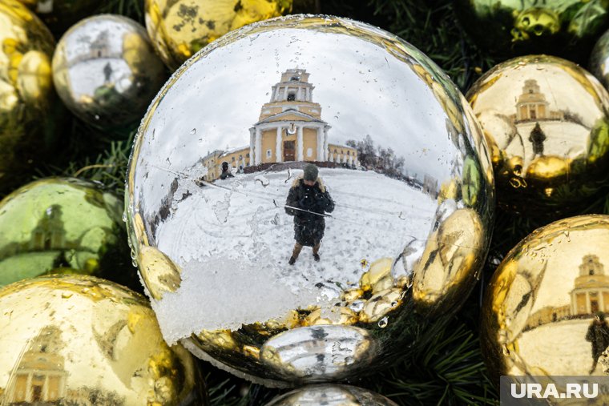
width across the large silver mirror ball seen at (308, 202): 25.0 centimeters
